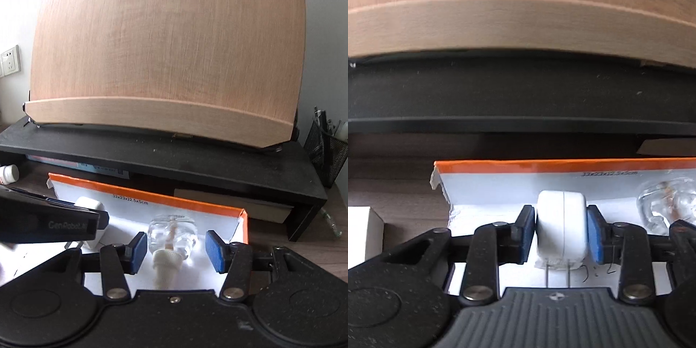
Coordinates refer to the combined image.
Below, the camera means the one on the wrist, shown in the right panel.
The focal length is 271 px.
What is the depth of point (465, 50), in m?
0.169
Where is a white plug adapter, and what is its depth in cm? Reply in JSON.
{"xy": [560, 229], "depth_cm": 13.5}
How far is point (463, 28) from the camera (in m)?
0.154
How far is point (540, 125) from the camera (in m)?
0.152
